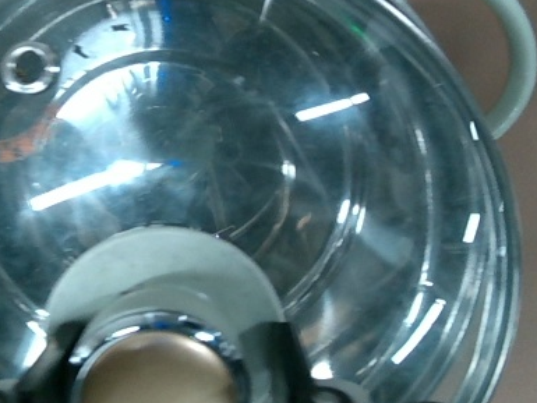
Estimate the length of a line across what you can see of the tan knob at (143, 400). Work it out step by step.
Physical size ≈ 3.8 cm
Edges: (80, 400), (236, 400)
Size in the image = 236 - 80 = 156 px
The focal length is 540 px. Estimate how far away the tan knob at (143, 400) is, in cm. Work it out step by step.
Depth = focal length · physical size / size in the image = 540 · 3.8 / 156 = 13.2 cm
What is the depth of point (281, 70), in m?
0.187
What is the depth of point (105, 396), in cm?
12.9
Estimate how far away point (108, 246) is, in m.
0.154
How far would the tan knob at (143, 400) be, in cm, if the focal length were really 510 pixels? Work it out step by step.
Depth = focal length · physical size / size in the image = 510 · 3.8 / 156 = 12.4 cm
